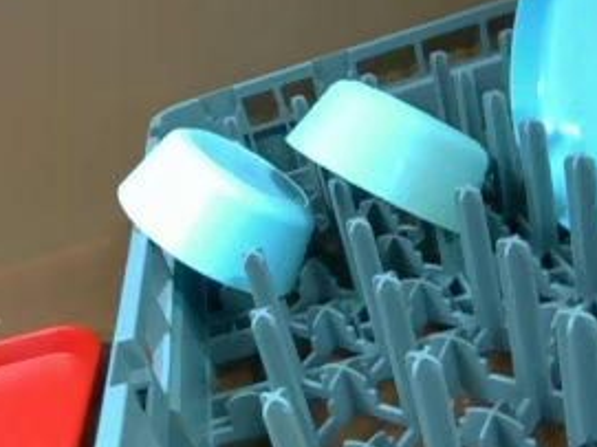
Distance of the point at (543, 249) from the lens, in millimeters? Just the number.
416
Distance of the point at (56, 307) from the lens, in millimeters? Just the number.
539
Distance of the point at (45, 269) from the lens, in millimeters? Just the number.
605
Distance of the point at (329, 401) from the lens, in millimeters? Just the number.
365
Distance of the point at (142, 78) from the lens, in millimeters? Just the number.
570
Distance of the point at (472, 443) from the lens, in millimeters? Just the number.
314
